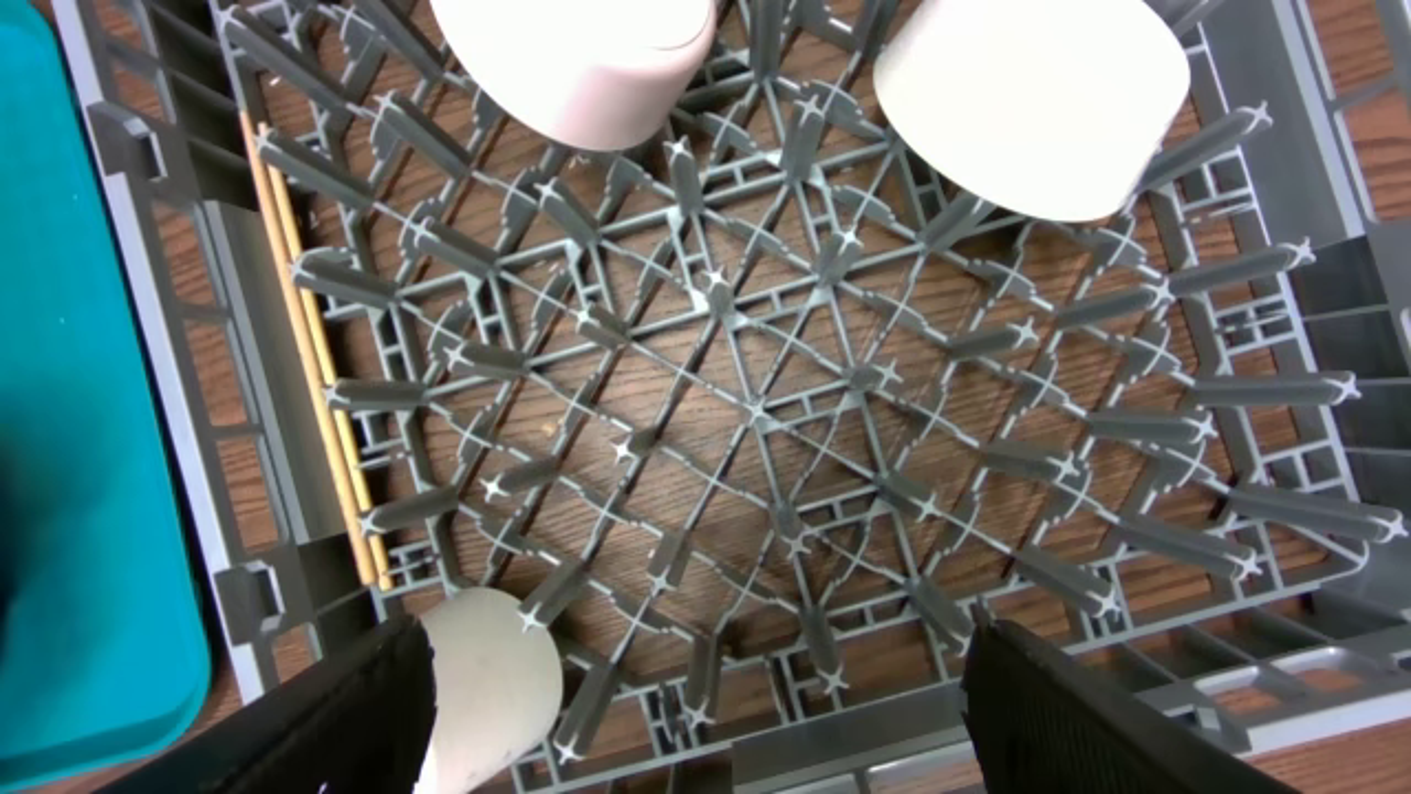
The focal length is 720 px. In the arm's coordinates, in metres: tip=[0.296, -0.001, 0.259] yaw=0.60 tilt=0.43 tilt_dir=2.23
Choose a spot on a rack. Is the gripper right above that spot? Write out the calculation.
Rack: at (750, 442)
Going straight down, the gripper lands at: (716, 467)
Offset right in the image ≈ 0.017 m
Offset up in the image ≈ 0.013 m
Image right, in the arm's axes = (cos(yaw), sin(yaw)) = (cos(0.60), sin(0.60)) = (0.825, 0.565)
Image up, in the arm's axes = (-sin(yaw), cos(yaw)) = (-0.565, 0.825)
Move = offset right × image right + offset up × image up = 0.017 × (0.825, 0.565) + 0.013 × (-0.565, 0.825) = (0.007, 0.020) m
New position = tip + move = (0.296, -0.001) + (0.007, 0.020) = (0.303, 0.019) m
Distance to move = √(0.007² + 0.020²) = 0.021 m
Lined up (within 0.02 m)? 0.021 ≥ 0.02, so no
